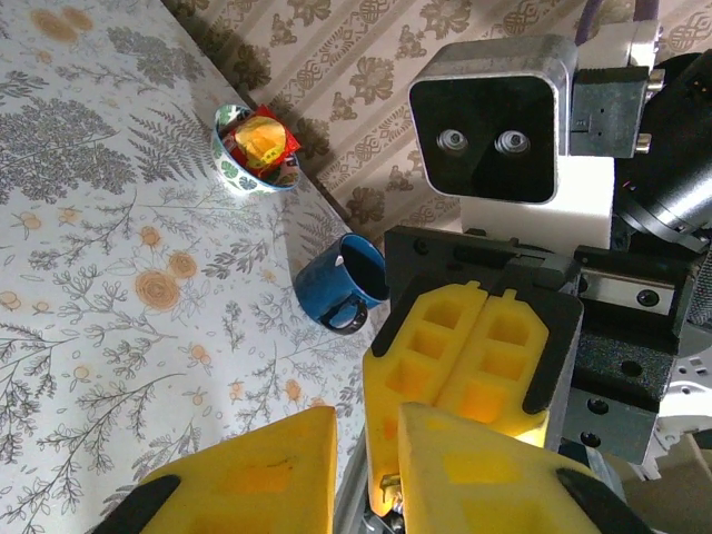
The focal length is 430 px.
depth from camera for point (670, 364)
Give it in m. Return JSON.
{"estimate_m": 0.130}
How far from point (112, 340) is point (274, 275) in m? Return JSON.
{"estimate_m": 0.202}
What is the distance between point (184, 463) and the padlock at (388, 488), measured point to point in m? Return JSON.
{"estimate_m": 0.050}
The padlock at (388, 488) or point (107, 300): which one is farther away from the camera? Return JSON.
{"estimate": "point (107, 300)"}
